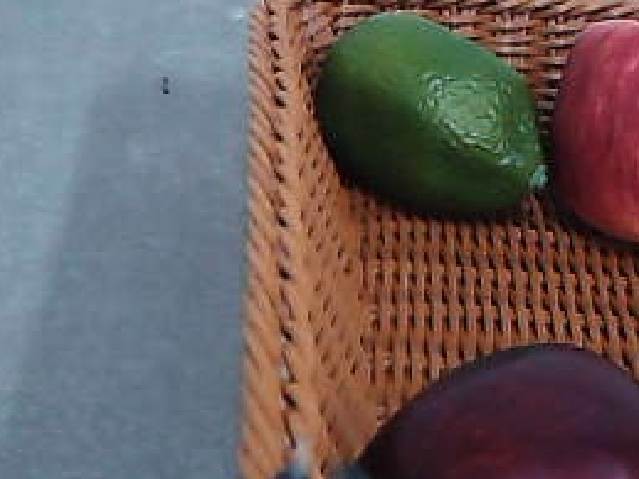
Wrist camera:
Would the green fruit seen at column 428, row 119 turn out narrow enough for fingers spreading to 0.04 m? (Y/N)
N
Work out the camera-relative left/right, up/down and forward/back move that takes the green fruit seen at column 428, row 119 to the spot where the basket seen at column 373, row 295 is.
0.017 m to the left, then 0.054 m down, then 0.014 m back
